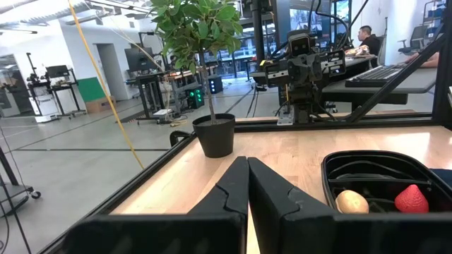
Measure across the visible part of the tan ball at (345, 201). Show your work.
Real size ≈ 4.2 cm
Endpoints: (335, 201), (366, 201)
Size in the image = 366 − 335 = 31 px
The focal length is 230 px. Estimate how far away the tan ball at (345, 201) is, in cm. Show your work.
Distance from the camera = focal length × real size / size in the image = 230 × 4.2 / 31 = 31.2 cm
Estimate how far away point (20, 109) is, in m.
5.851
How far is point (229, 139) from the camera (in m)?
0.618
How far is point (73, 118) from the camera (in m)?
6.030
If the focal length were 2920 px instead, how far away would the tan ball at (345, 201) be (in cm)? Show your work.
Distance from the camera = focal length × real size / size in the image = 2920 × 4.2 / 31 = 395.6 cm
